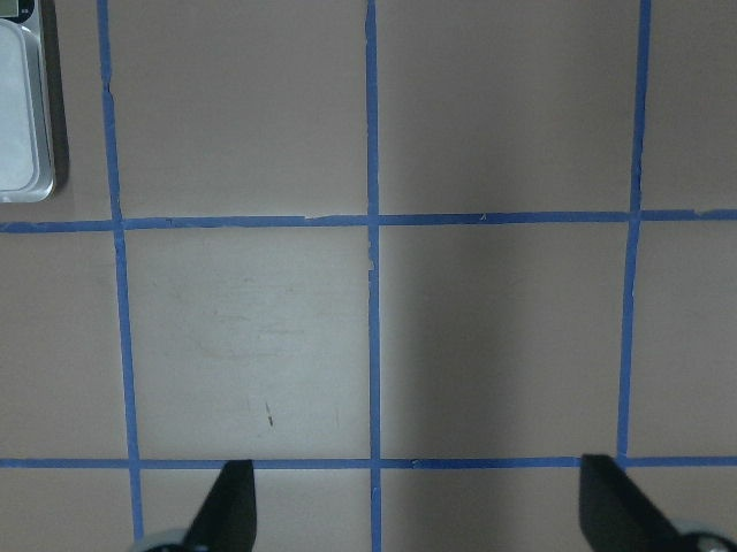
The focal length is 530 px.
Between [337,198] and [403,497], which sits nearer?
[337,198]

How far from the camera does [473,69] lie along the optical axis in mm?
480

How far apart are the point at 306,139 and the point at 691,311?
1.296ft

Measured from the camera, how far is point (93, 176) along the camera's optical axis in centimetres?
49.7

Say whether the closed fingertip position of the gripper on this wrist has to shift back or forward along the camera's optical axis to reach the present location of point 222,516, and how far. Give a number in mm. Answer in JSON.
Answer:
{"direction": "back", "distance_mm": 43}

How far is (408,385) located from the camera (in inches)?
20.37

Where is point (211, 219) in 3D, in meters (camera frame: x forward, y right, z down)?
(0.501, -0.150, -0.056)

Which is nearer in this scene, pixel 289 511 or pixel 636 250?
pixel 636 250

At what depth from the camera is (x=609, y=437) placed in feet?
1.707

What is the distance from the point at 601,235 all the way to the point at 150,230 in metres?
0.422

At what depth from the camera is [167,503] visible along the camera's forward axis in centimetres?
53.7

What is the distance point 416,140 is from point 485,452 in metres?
0.308

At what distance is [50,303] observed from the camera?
0.513 m

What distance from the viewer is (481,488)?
0.529 meters

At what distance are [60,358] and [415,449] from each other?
35.8 centimetres

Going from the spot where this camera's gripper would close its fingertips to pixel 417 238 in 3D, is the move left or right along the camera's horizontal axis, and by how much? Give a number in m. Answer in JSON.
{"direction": "right", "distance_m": 0.030}

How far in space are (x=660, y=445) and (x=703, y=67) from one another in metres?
0.356

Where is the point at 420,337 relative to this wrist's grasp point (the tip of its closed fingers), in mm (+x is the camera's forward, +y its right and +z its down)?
(351, 35, -1)

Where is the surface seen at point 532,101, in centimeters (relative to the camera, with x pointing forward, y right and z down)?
(48.3, 14.5, -16.0)

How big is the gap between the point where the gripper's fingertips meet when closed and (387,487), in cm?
40.0

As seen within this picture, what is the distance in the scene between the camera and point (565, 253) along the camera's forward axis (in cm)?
49.9

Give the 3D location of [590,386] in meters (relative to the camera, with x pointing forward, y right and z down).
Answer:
(0.514, 0.210, 0.105)

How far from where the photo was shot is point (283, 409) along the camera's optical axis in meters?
0.523

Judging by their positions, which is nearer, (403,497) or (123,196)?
(123,196)

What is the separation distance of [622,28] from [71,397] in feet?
2.040
